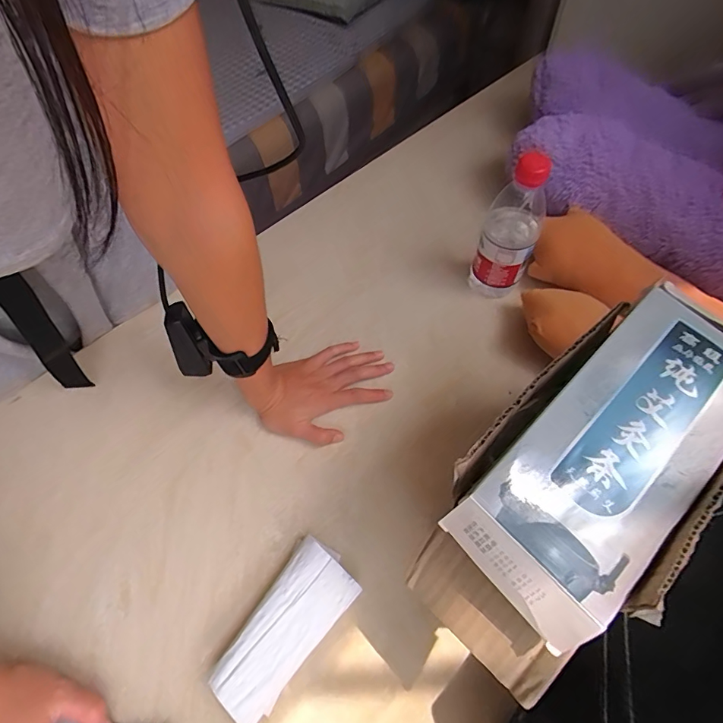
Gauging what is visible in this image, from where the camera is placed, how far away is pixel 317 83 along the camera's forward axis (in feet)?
4.132

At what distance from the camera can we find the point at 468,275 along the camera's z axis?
58.1 centimetres

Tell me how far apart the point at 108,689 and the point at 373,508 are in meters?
0.263

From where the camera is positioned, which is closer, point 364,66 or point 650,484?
point 650,484

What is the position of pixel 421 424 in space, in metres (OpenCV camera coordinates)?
(0.063, 0.067, 0.471)

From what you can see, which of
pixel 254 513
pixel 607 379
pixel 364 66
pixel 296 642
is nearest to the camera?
pixel 607 379

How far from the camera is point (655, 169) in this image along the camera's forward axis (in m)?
0.518

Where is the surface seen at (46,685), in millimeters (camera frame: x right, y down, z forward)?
(-239, 245, 328)

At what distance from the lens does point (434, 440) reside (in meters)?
0.459

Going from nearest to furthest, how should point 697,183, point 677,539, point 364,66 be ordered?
point 677,539, point 697,183, point 364,66

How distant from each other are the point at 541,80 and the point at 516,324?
43.5 cm

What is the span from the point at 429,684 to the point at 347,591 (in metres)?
0.094

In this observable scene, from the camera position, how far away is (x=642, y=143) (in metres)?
0.558

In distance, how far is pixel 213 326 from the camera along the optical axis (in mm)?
346

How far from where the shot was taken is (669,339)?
0.940 feet

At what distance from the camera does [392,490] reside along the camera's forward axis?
0.439m

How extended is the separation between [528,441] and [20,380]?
54.6 centimetres

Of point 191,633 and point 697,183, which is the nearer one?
point 191,633

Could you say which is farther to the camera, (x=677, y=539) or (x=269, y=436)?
(x=269, y=436)

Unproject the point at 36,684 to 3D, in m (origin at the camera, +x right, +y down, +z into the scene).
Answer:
(-0.244, 0.242, 0.326)

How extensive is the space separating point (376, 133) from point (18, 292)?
4.331 feet

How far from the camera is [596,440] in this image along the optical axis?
262 millimetres

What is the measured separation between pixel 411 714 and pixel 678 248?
536mm
